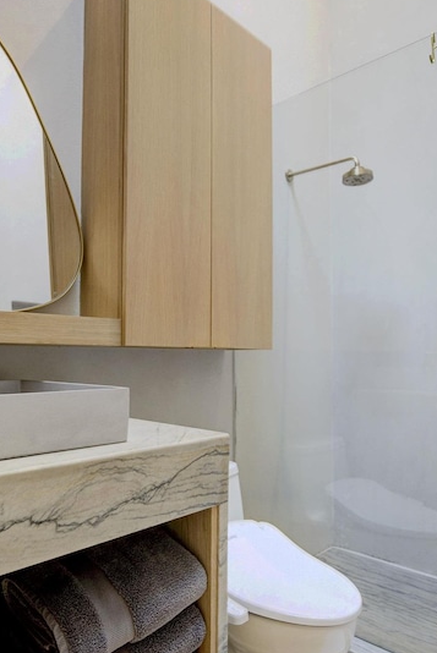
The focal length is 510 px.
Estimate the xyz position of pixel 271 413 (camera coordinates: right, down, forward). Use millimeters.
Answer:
(187, 322, 1833)

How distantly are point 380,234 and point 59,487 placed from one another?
1793mm

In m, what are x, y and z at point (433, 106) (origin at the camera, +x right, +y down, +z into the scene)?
(0.81, -0.82, 2.01)

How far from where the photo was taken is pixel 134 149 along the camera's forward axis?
3.69 ft

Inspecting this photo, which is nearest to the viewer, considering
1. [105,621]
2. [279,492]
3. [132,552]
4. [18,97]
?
[105,621]

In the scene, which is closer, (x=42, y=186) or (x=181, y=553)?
(x=181, y=553)

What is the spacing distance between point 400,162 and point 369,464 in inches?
47.6

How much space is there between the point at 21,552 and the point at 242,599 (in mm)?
646

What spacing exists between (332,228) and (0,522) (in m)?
1.88

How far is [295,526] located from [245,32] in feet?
5.42

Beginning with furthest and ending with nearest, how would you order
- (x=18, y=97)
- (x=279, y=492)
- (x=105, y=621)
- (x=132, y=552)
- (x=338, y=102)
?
(x=338, y=102), (x=279, y=492), (x=18, y=97), (x=132, y=552), (x=105, y=621)

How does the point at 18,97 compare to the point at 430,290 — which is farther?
the point at 430,290

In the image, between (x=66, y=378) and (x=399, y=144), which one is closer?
(x=66, y=378)

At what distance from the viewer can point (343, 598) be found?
1.11 m

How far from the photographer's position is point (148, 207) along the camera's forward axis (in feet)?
3.77

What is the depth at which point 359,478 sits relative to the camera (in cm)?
204

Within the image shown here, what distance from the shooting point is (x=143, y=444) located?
0.81m

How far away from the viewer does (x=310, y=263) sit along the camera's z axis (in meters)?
2.07

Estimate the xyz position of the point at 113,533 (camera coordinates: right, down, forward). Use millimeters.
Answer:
(-154, 304, 715)

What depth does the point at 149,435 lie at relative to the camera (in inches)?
35.5

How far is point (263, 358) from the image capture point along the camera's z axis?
1.80m

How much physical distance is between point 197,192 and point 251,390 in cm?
75

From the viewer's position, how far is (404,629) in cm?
158
